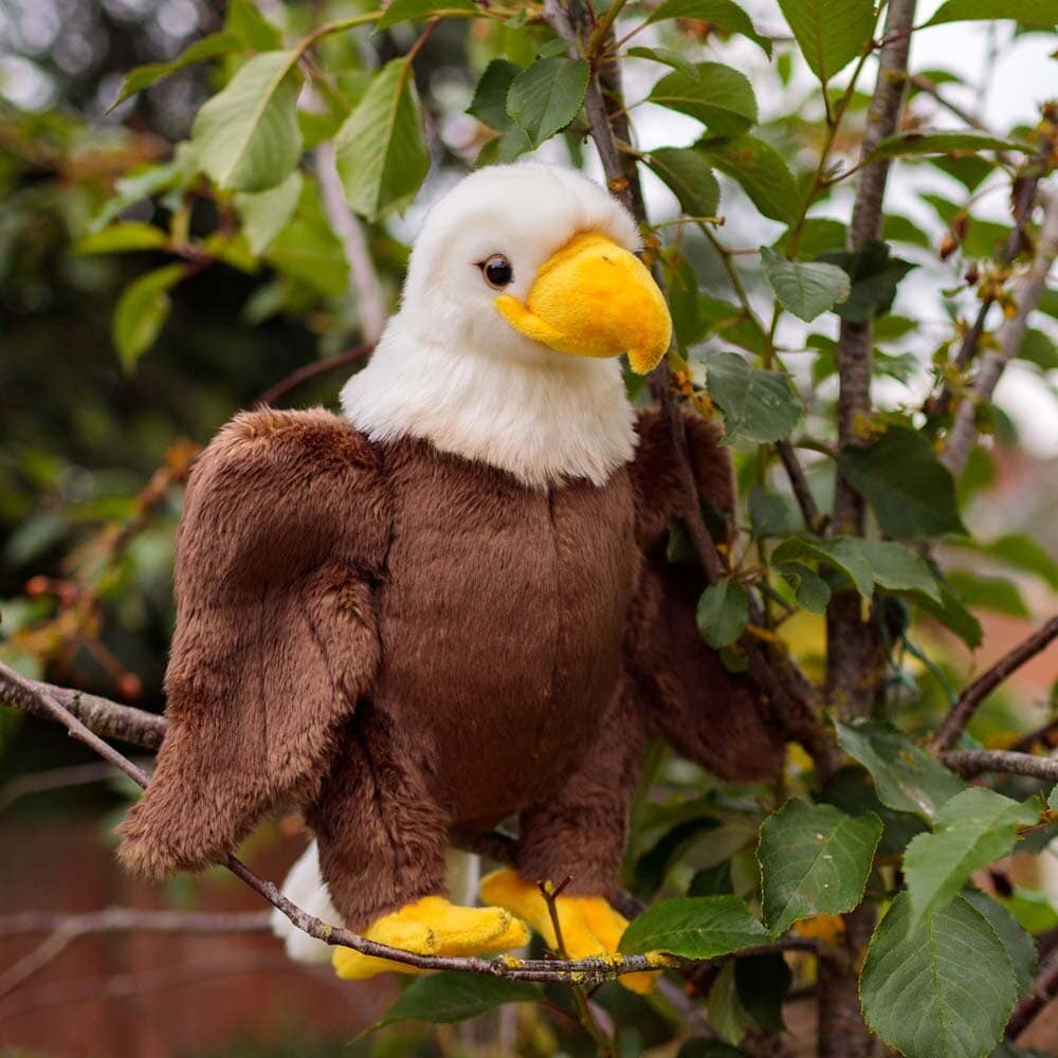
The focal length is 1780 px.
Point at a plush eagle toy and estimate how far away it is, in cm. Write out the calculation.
Position in the image: (451, 595)
Edge pixels: (343, 976), (578, 176)
Apparent span = sqrt((578 - 343)**2 + (976 - 176)**2) = 834 px
Actual span ~ 30.0 cm
Distance from the camera = focal length * actual span / apparent span = 1780 * 30.0 / 834 = 64.0 cm
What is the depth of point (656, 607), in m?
0.721
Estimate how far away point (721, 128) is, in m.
0.692
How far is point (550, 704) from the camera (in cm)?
65.3
